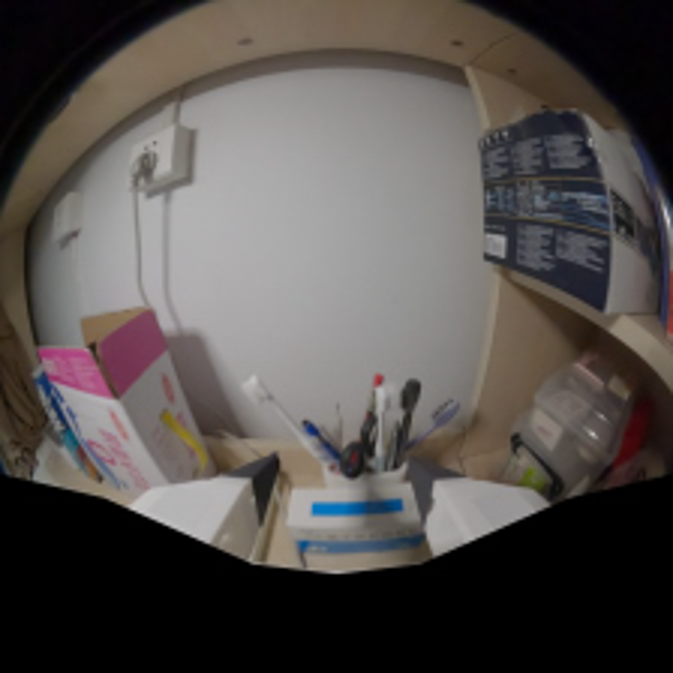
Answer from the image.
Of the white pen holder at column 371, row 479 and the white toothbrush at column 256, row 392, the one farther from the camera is the white pen holder.
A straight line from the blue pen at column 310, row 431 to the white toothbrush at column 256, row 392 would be 0.061 meters long.
